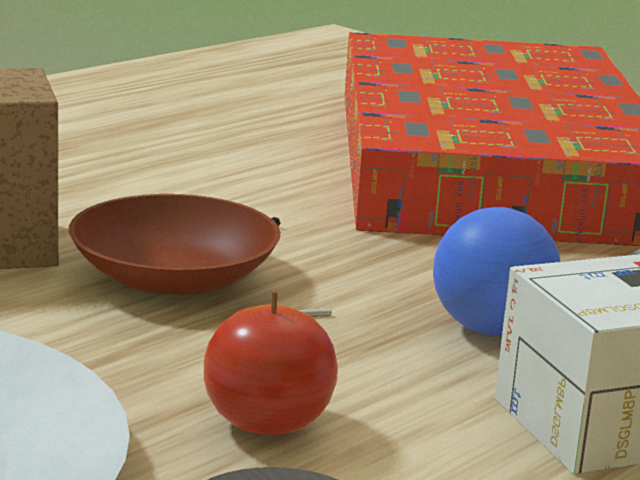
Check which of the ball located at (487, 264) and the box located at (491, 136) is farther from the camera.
box
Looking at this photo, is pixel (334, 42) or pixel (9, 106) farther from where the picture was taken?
pixel (334, 42)
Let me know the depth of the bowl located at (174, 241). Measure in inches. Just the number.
33.6
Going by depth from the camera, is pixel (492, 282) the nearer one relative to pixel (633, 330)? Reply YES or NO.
NO
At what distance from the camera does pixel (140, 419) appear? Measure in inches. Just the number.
26.2
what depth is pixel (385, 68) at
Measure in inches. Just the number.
42.1
